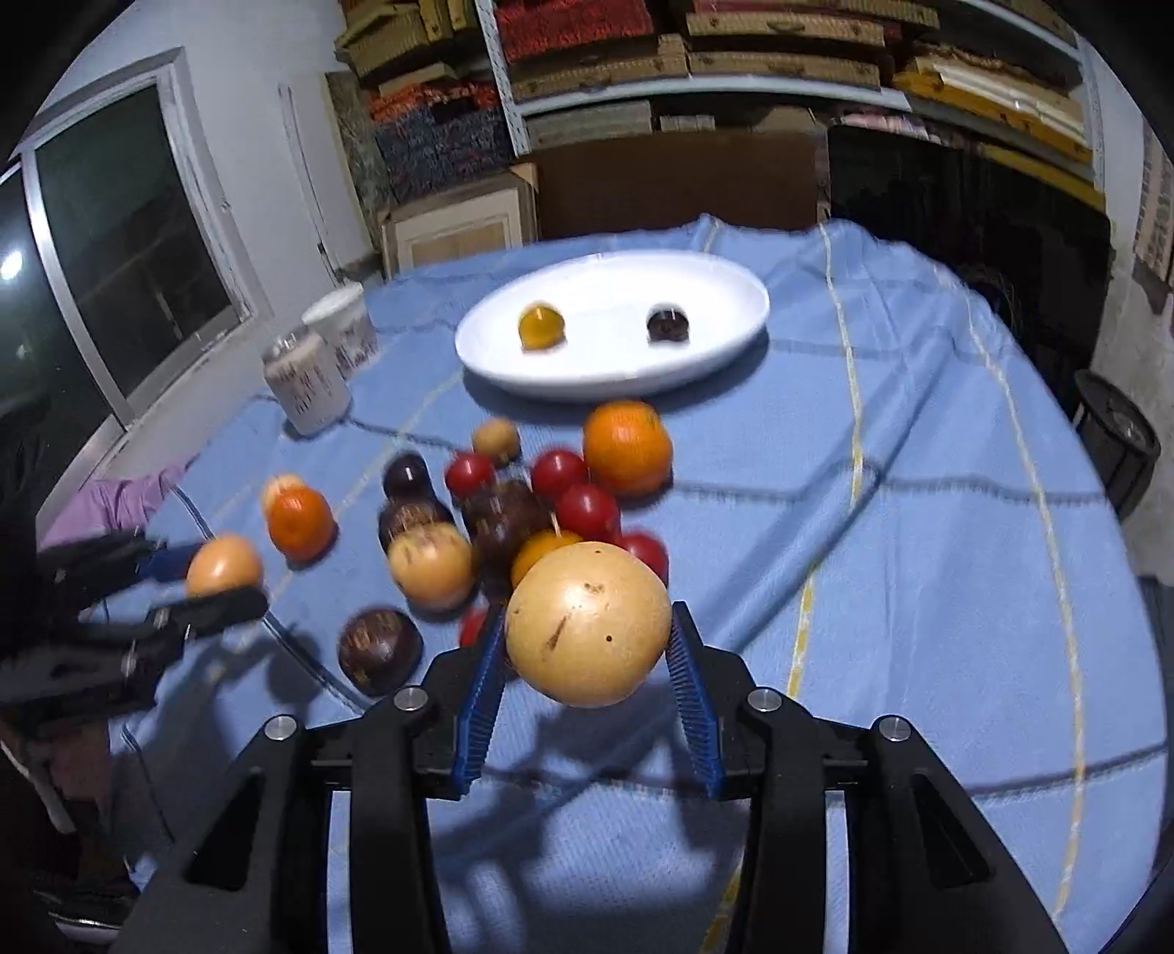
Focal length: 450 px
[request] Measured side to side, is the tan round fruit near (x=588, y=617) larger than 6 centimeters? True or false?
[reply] false
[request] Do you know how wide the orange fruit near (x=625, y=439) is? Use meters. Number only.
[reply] 0.044
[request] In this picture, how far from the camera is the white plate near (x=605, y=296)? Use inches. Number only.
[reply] 16.3
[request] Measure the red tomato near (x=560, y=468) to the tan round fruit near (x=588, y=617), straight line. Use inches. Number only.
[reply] 5.5
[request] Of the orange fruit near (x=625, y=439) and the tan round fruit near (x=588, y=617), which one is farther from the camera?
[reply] orange fruit
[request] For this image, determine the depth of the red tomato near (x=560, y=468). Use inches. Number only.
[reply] 9.1
